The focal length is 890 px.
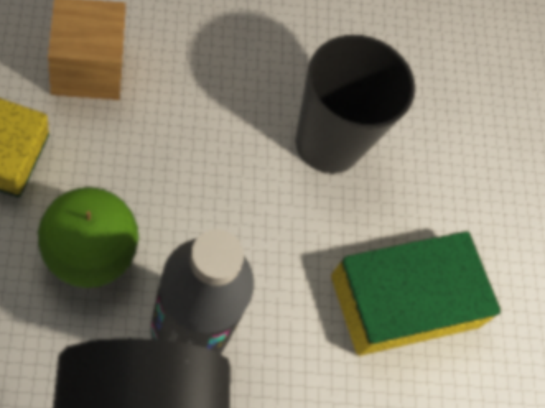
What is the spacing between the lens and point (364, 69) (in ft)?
2.28

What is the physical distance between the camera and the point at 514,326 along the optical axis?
70.4 centimetres

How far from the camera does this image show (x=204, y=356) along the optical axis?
30.8cm

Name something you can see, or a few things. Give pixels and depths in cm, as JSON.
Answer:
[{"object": "cup", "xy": [354, 94], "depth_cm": 72.0}, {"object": "sponge", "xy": [414, 292], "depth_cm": 65.6}, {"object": "bottle", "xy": [203, 292], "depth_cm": 52.7}]

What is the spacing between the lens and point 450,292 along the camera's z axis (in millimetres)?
662

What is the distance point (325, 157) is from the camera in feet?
2.29

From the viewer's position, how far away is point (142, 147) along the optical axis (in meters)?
0.71
